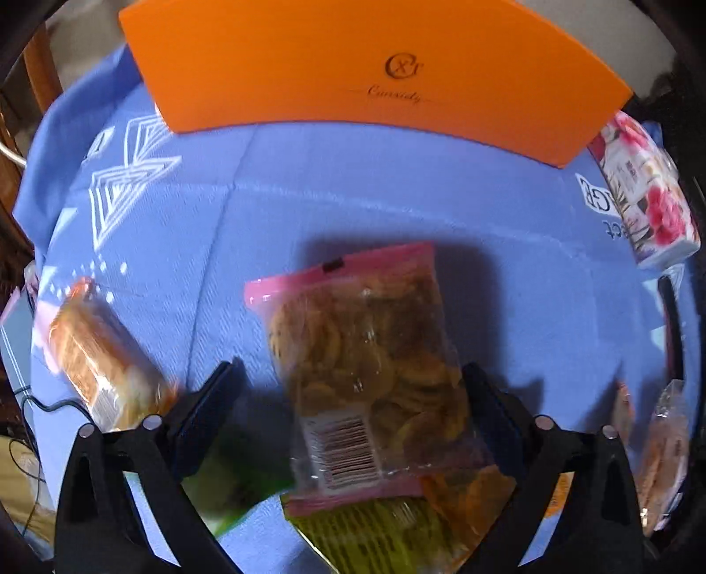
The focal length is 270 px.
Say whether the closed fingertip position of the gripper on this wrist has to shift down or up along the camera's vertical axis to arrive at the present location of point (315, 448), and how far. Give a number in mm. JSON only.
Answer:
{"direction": "down", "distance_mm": 18}

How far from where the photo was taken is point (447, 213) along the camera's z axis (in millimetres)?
145

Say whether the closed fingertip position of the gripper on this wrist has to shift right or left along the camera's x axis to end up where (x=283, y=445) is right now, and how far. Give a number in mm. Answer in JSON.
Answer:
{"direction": "left", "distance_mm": 29}

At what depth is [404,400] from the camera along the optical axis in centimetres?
8.7

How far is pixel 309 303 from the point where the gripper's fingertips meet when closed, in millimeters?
46

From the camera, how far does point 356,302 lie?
99mm

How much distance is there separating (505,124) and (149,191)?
250mm

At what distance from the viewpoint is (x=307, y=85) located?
5.00 inches

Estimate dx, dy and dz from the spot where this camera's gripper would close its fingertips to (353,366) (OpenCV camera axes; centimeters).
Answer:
(0.2, -0.9, -4.0)

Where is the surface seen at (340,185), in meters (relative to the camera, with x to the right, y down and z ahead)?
(-0.005, -0.059, 0.144)

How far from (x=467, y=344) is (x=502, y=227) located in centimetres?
7.9

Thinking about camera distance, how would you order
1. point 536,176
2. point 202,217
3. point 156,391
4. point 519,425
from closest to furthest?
point 519,425, point 156,391, point 202,217, point 536,176

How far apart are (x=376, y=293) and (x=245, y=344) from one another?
64mm

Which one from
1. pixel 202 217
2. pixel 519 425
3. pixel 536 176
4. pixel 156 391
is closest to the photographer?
pixel 519 425

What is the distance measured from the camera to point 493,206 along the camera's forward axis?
150mm

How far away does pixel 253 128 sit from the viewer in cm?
15.4

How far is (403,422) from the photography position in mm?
84

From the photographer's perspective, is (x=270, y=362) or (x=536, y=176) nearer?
(x=270, y=362)

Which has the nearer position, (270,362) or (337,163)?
(270,362)

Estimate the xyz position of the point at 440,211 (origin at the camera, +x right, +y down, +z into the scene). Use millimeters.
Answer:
(52, -45, 145)

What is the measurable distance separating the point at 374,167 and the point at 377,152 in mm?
13

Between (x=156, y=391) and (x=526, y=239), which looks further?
(x=526, y=239)

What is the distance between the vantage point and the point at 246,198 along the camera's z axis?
137 millimetres

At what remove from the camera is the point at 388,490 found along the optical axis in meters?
0.078

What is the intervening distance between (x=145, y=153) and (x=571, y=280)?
32.6 centimetres

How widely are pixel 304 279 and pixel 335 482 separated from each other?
7.7cm

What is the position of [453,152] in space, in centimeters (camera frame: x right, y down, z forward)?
(7.2, -9.6, 16.1)
